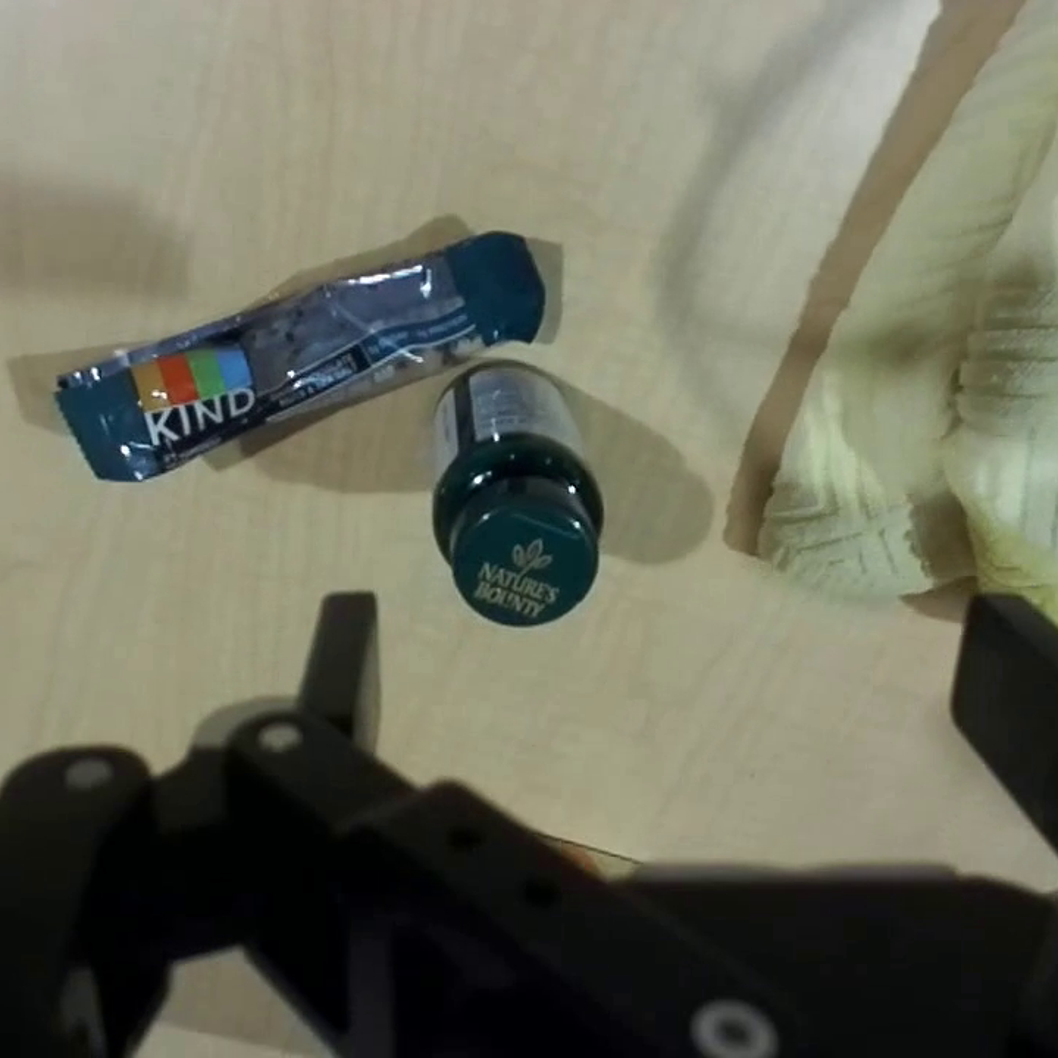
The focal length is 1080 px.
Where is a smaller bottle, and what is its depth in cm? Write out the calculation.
Pixel: (526, 500)
Edge pixels: (432, 495), (600, 495)
Apparent span = 600 − 432 = 168 px
True span ≈ 4.7 cm
Depth = focal length × true span ÷ apparent span = 1080 × 4.7 ÷ 168 = 30.2 cm
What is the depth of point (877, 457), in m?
0.362
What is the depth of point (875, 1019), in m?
0.081
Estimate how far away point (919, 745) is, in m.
0.455
